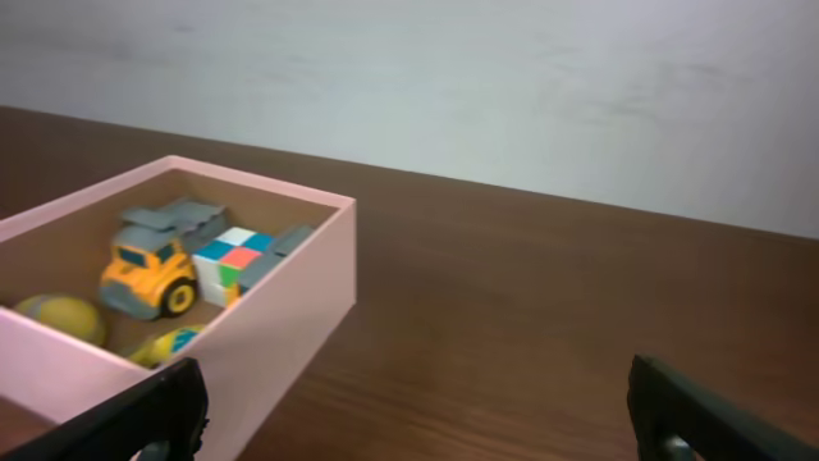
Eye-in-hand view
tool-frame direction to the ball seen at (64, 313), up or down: Down
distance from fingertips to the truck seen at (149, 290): 29 cm
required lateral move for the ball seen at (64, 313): Left
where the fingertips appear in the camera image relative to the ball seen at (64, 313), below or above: Below
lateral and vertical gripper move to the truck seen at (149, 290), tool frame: Left 20 cm; down 10 cm
